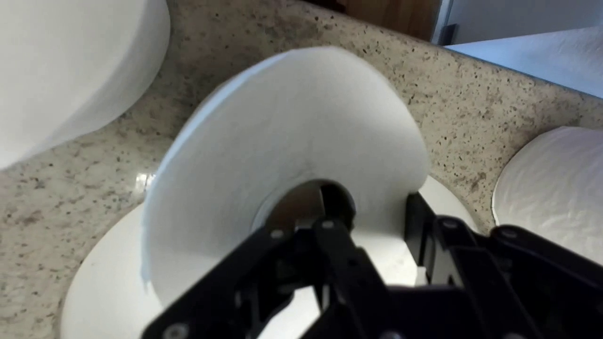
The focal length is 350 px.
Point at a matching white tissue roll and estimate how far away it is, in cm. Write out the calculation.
Location: (306, 120)
Endpoints: (153, 185), (427, 158)
Size in pixels = √((427 − 153)² + (185 − 158)²) = 275 px
True size ≈ 10.7 cm
Depth = focal length × true size / size in pixels = 350 × 10.7 / 275 = 13.6 cm
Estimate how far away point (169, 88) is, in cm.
23.4
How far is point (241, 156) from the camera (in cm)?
12.3
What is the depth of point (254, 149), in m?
0.123
